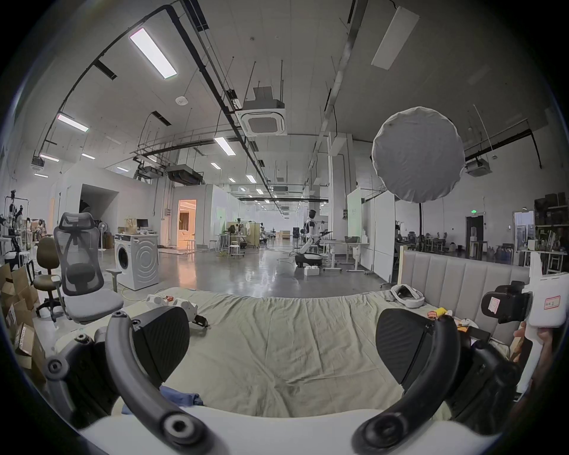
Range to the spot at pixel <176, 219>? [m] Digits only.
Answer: 6.734
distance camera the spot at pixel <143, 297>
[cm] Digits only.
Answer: 161.0
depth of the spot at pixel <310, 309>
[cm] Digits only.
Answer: 98.8
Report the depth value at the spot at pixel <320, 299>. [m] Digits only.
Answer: 1.139
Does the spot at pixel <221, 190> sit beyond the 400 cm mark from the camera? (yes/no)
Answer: Yes
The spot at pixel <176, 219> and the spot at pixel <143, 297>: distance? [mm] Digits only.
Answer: 6112
